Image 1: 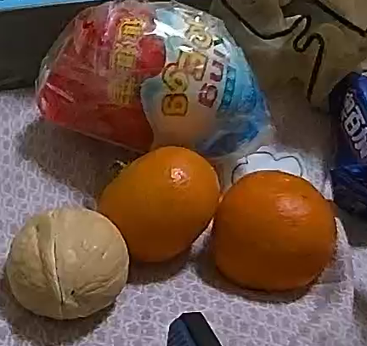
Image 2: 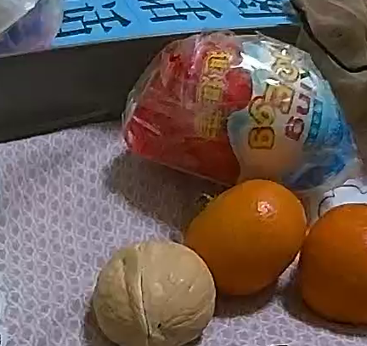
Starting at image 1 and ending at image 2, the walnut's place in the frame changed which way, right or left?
Right

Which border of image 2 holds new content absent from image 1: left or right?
Left

